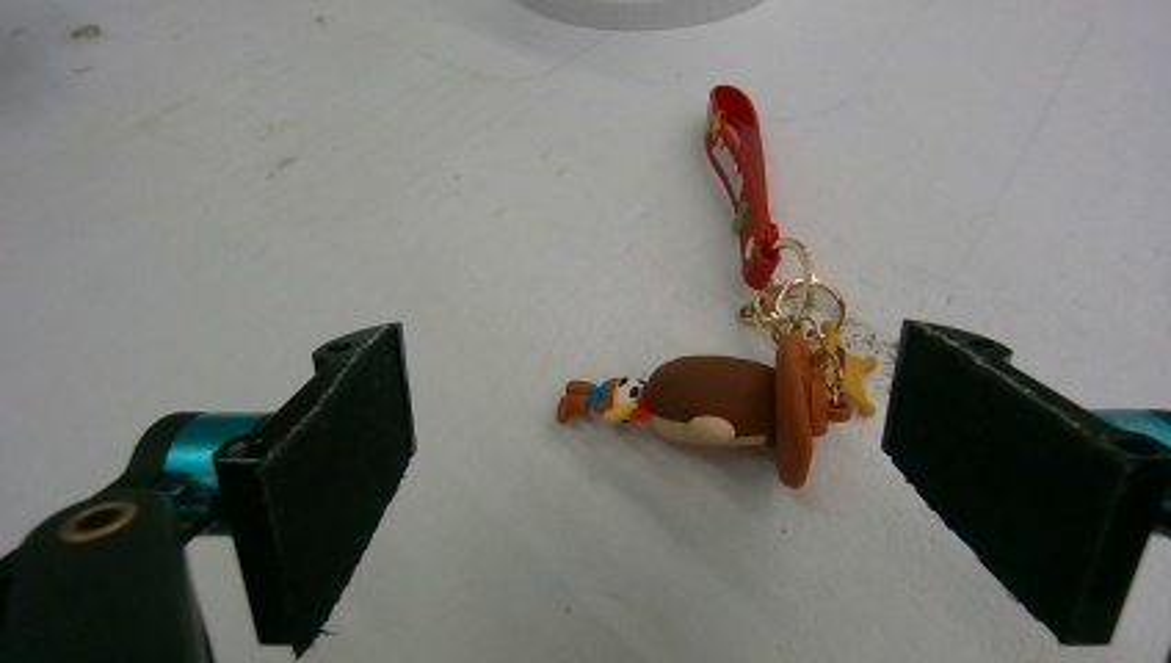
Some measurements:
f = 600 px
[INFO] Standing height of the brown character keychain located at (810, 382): 3.3 centimetres
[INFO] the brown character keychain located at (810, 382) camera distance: 14.8 centimetres
